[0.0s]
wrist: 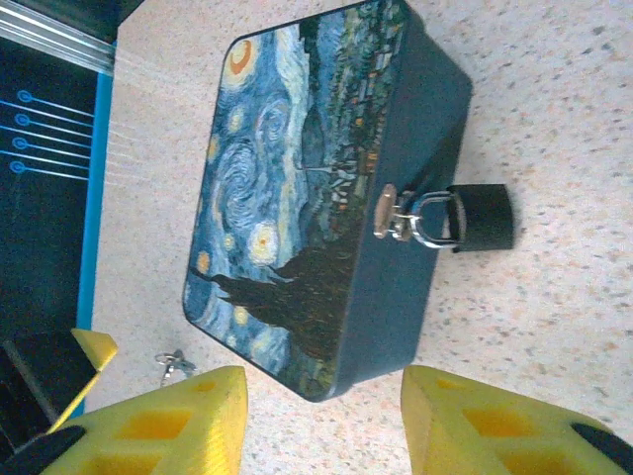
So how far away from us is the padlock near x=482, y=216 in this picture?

Around 6.9 inches.

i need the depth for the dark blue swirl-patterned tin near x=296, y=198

Around 7.1 inches.

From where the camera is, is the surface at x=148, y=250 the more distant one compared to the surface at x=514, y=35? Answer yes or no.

Yes.

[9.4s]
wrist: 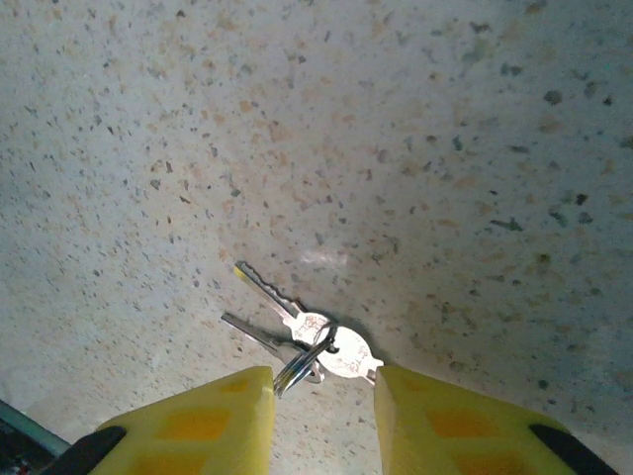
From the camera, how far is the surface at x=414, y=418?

Around 2.6 inches.

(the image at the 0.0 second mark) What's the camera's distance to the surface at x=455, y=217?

Around 7.0 inches.

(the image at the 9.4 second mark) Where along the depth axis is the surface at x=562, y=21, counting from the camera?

Around 2.2 inches.

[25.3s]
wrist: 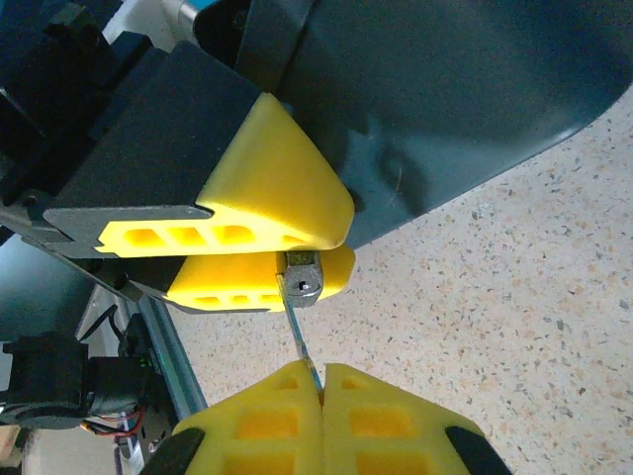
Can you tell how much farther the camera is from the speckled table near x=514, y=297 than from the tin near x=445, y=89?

Around 4.6 inches.

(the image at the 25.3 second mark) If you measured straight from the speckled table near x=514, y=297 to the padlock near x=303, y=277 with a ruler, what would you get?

Around 5.5 inches.

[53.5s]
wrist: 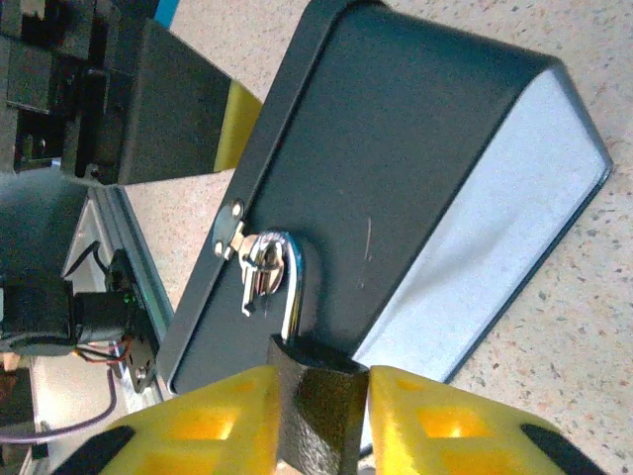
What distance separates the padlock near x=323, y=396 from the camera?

Around 3.4 inches.

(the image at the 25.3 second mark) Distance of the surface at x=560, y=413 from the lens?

Around 6.9 inches.

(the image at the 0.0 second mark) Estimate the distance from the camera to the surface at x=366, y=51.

Around 6.2 inches.

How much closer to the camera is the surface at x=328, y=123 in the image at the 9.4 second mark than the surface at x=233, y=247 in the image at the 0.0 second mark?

5.1 inches.

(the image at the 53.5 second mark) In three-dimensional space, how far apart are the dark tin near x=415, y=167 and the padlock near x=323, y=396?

Around 2.2 inches.

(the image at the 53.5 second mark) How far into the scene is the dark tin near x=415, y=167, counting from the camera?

Around 3.6 inches.

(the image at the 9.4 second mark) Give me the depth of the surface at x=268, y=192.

Around 3.8 inches.

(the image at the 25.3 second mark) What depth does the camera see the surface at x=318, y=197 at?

Around 4.0 inches.

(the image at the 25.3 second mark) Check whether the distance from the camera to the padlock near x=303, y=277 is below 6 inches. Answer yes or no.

Yes.

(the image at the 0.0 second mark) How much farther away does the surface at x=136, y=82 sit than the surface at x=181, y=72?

Around 3.5 inches.

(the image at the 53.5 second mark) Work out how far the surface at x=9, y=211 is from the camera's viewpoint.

Around 25.8 inches.

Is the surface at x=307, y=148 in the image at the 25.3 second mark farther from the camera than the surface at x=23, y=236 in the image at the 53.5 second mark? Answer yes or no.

No.

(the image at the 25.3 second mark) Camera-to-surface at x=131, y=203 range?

Around 3.4 inches.

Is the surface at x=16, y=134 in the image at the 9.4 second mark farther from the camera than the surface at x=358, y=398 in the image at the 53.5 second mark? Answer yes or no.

Yes.

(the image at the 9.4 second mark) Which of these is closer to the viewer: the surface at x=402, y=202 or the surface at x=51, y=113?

The surface at x=402, y=202.

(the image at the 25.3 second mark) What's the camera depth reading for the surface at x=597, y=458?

Around 6.4 inches.

